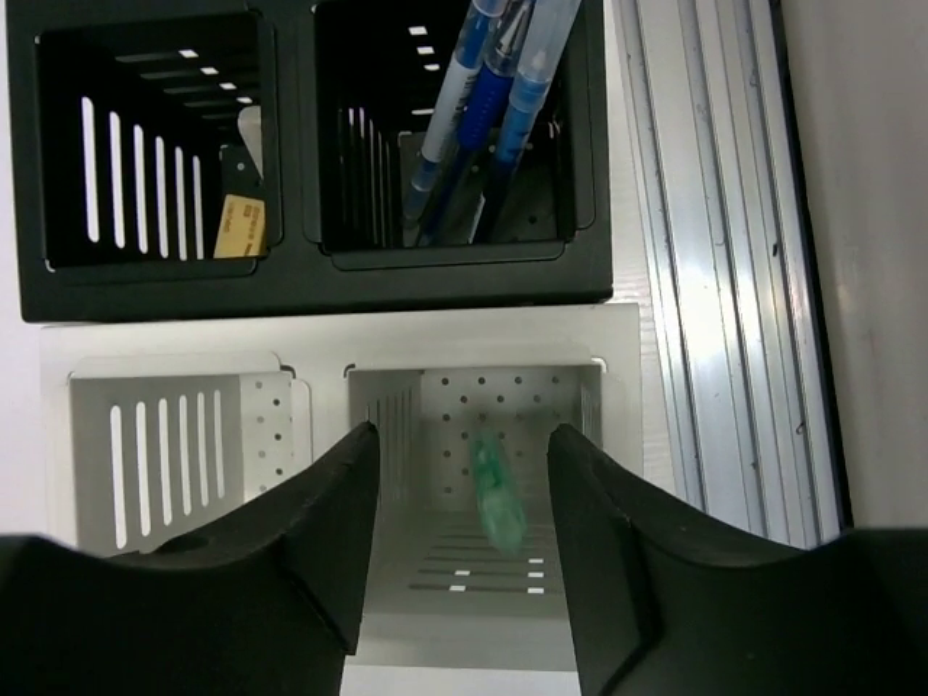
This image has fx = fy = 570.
**Getting the box seen at (174, 435) to the blue pens seen at (486, 116) means moving it which way on screen, right or left?**
right

**quick one: in the image, would the box seen at (174, 435) go down or up to get to the beige eraser seen at (241, 218)?**
up

**In camera terms, the target is the black organiser seen at (303, 283): what left/right, up/down and forward/back move should the box seen at (174, 435) make to get there?**
right by 7.1 cm / up by 5.4 cm / back by 6.0 cm

**The blue pens seen at (486, 116) won't move. To reach it, does the black organiser seen at (303, 283) go up or down in the image?**
up

**Which side of the image would the blue pens seen at (486, 116) move toward on its way to the beige eraser seen at (241, 218), the left or the right?**
left

